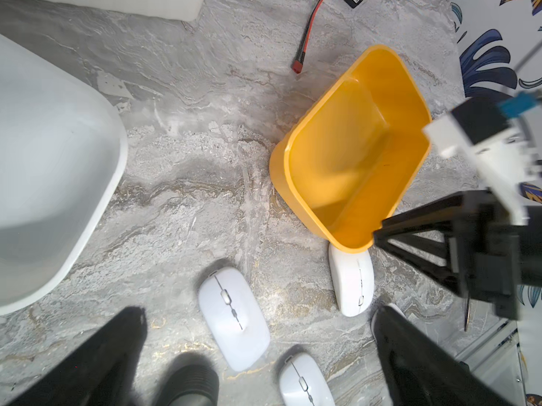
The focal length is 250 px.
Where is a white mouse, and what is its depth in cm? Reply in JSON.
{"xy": [229, 306], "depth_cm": 26.5}
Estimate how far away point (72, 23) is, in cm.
23.7
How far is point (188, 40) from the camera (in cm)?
28.2
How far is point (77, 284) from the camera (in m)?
0.23
